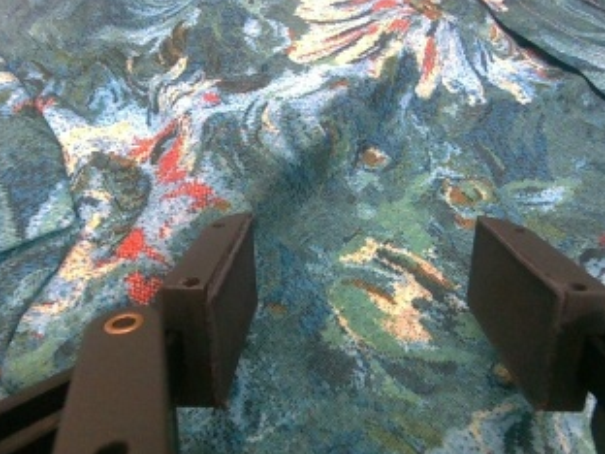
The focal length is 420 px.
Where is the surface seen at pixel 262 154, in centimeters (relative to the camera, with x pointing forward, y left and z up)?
(13.2, 1.2, 2.3)

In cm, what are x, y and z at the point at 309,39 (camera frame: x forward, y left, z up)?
(15.8, -0.3, 7.0)

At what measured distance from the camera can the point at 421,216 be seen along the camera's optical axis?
0.12m

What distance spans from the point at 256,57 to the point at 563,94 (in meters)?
0.12

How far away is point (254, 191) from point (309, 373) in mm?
55

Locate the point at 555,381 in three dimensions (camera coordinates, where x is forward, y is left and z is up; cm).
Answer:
(6.7, -4.2, -2.6)

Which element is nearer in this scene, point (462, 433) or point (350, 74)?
point (462, 433)

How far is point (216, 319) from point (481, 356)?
0.07m

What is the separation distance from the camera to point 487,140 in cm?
13.8

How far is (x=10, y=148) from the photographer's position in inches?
5.18

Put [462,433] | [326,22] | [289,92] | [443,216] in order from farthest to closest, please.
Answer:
[326,22]
[289,92]
[443,216]
[462,433]

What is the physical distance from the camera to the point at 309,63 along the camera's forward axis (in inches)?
5.93

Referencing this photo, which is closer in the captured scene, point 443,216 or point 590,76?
point 443,216

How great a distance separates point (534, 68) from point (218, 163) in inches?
4.91

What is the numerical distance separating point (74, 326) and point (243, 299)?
4.8 cm

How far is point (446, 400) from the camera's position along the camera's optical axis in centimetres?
9.6

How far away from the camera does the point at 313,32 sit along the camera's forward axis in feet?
0.53

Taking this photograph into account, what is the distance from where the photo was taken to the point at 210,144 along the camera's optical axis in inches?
5.27

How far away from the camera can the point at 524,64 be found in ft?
0.51

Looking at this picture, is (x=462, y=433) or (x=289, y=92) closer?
(x=462, y=433)

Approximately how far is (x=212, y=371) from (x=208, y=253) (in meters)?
0.02

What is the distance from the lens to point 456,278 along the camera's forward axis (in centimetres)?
11.2

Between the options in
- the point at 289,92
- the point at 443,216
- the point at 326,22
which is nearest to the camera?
the point at 443,216
